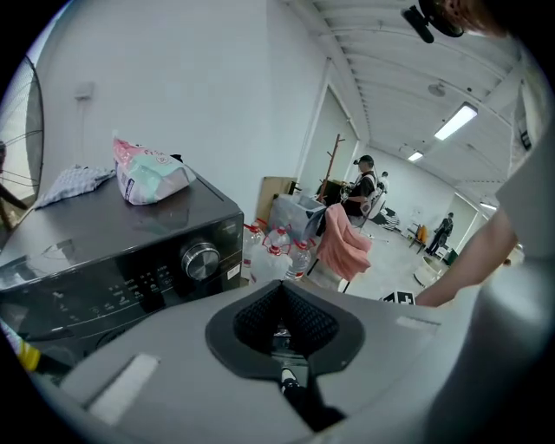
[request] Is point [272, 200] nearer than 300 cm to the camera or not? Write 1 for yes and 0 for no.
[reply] 1
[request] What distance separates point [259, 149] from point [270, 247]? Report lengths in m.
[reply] Approximately 0.821 m
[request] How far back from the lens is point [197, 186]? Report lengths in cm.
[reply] Approximately 30.2 cm
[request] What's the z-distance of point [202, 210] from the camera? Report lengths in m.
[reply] Approximately 0.217 m
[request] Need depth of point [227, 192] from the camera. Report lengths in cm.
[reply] Approximately 100.9 cm
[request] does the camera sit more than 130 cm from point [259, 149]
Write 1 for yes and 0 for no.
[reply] 0
